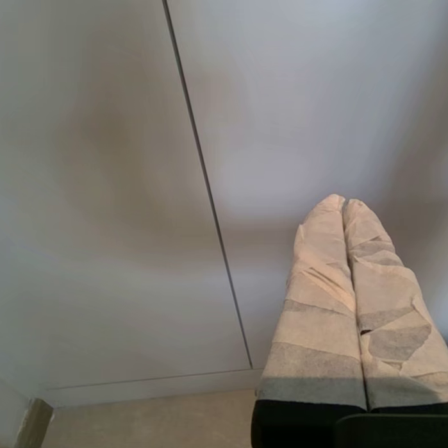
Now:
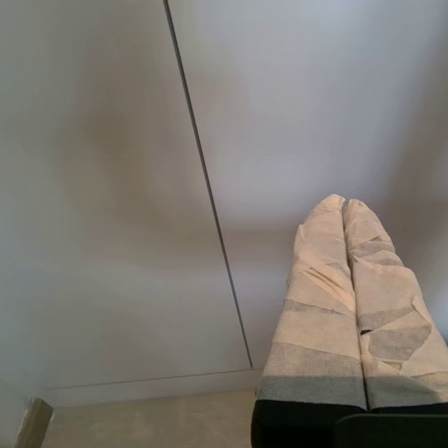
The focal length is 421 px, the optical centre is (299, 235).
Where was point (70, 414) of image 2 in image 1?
[70, 414]
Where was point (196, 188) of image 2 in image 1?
[195, 188]
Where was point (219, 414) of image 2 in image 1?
[219, 414]
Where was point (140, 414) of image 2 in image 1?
[140, 415]
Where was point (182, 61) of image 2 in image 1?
[181, 62]
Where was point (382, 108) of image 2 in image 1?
[381, 108]
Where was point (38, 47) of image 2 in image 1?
[37, 48]
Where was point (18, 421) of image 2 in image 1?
[19, 421]
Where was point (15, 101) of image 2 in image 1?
[14, 102]
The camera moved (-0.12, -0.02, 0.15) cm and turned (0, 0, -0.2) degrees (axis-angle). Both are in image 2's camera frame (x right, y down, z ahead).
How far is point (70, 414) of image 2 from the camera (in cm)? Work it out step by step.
Same point in image 1: (70, 414)
Lens distortion: small
With the camera's turn undone = (70, 414) rotated by (0, 0, 0.2) degrees = (69, 413)
Disparity in x = 69 − 70 = -1 px, too small to triangulate
Estimated depth ≈ 102.1 cm
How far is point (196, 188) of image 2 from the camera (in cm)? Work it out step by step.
Same point in image 1: (195, 188)
Lens distortion: small
With the camera's turn undone = (195, 188) rotated by (0, 0, 0.2) degrees = (195, 188)
Disparity in x = 195 − 196 = -1 px, too small to triangulate
Estimated depth ≈ 53.6 cm
